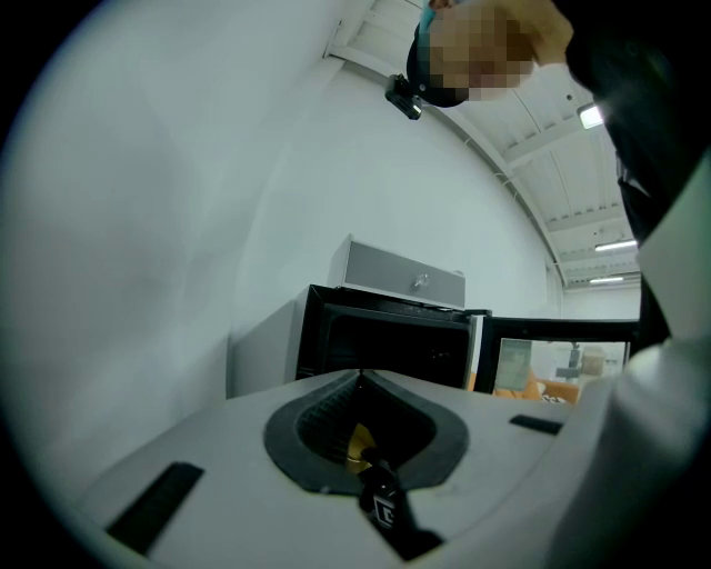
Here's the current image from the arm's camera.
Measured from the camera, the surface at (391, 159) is 0.69 metres away.
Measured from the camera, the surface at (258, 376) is 0.43 metres away.
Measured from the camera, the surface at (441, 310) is 0.29 metres away.
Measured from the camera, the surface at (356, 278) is 0.22 metres away.
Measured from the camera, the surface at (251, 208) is 0.42 metres away.
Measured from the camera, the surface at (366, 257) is 0.22 metres away.
